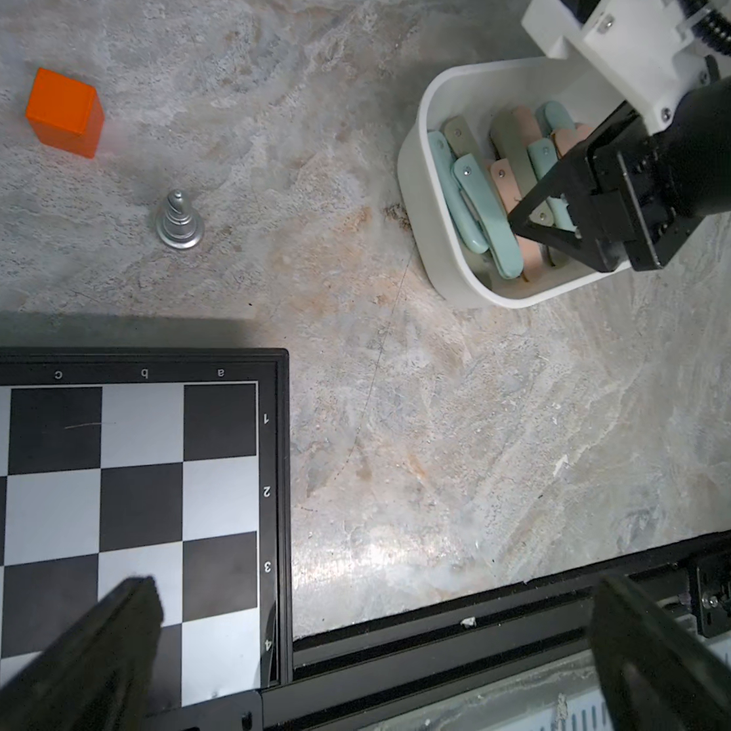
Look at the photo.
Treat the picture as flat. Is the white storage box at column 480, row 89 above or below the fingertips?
The white storage box at column 480, row 89 appears above the fingertips in the picture.
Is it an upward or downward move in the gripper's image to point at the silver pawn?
Up from the camera's view.
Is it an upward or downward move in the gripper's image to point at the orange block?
Up from the camera's view.
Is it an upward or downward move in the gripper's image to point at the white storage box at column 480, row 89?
Up from the camera's view.
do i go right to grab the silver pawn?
No.
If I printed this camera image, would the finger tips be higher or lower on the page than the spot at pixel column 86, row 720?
The finger tips are higher in the camera image.
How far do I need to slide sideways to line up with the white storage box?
Looks like 84 millimeters right.
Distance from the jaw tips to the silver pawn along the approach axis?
207 millimeters forward.
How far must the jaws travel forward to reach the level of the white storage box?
Close to 315 millimeters.
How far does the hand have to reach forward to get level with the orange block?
210 millimeters.
